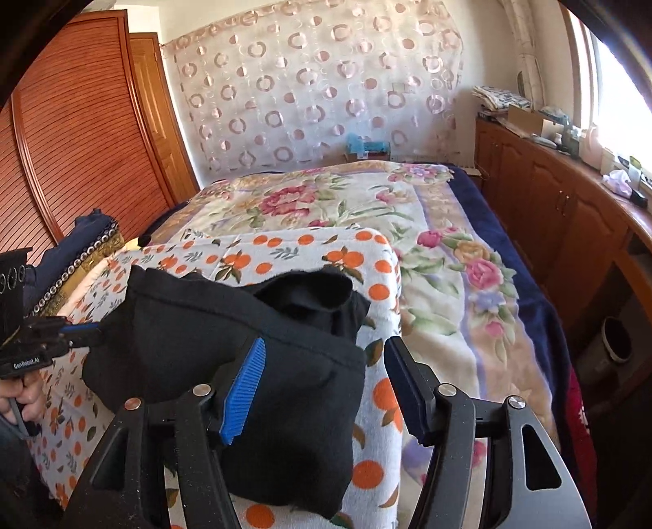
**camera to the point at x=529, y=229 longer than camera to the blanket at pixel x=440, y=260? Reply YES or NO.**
YES

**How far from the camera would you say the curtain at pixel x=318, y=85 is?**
147.6 centimetres

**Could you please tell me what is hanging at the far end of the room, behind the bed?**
A sheer curtain with circle patterns

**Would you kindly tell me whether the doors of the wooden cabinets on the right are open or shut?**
The cabinet doors are shut.

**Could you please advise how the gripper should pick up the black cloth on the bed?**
Pinch a raised fold and lift gently

